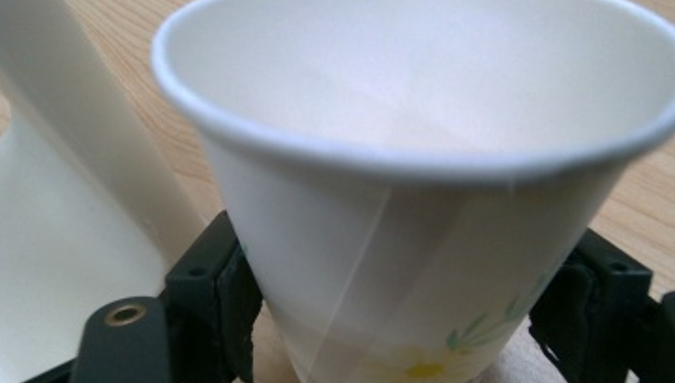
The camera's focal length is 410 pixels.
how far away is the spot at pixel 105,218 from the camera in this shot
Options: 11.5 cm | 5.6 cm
11.5 cm
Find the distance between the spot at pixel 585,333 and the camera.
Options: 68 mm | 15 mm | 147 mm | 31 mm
68 mm
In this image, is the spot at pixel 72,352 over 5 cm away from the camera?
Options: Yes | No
Yes
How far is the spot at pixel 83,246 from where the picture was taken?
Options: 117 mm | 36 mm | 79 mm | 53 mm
117 mm
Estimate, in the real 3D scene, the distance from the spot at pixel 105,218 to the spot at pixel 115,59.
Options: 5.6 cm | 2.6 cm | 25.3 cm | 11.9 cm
11.9 cm
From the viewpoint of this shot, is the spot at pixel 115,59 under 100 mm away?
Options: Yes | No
No
